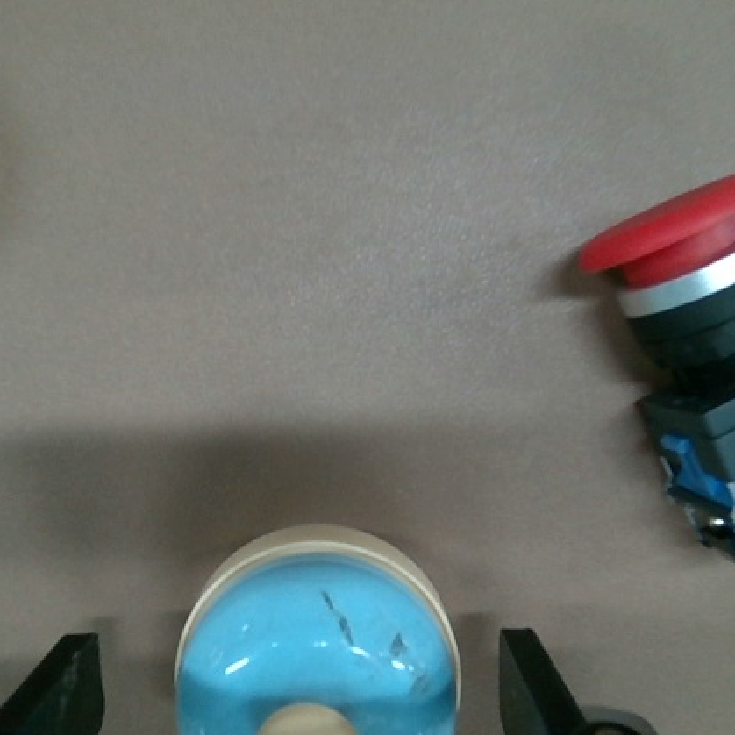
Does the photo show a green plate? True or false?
false

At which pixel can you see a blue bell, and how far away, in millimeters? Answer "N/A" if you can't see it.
column 318, row 685, 125 millimeters

